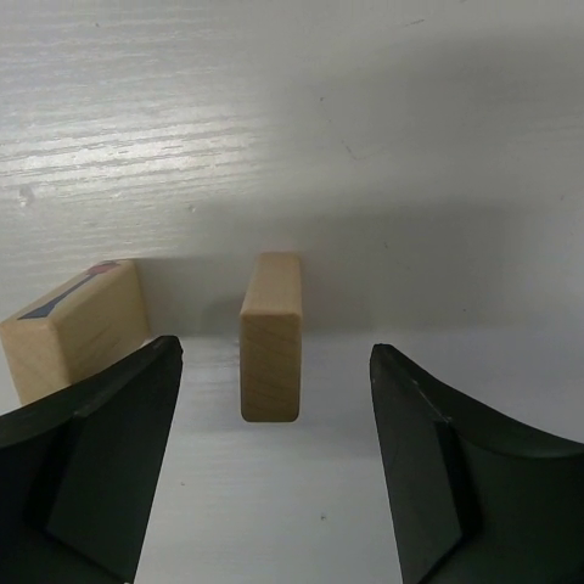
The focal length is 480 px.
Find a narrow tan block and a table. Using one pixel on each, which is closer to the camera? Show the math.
Narrow tan block: pixel (270, 305), depth ≈ 11.2 cm
Table: pixel (487, 146), depth ≈ 15.4 cm
Comparison: 11.2 < 15.4
Answer: narrow tan block
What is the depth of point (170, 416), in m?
0.14
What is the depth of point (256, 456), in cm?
19.1
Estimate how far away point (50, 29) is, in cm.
14.5
